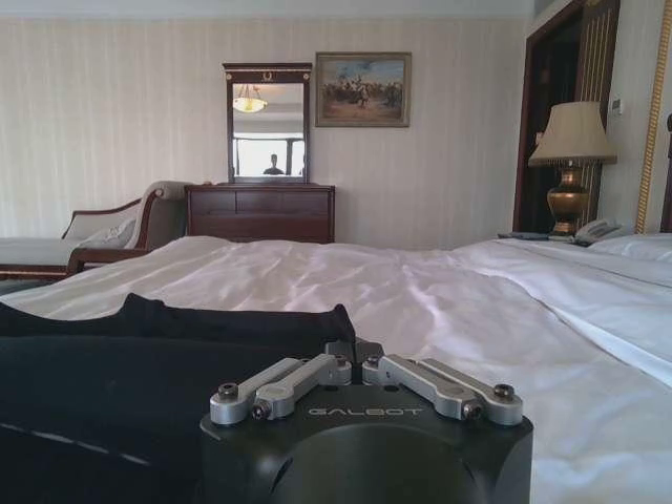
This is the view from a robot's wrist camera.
Which is the closer of the two, point column 525, row 238 or point column 458, row 47?
point column 525, row 238
How far does the camera sit from point column 381, row 216, in feet?
11.9
Q: distance between point column 525, row 238 and point column 324, row 150, in feet?
6.4
Tell me how far into the scene point column 118, row 118 sits, measured from the camera. (in feet)
11.7
Using depth, how far is point column 118, row 118 from point column 319, row 103, in feet?
5.8
Straight-line distance, point column 458, row 47 to point column 381, row 216, in feet?
5.0
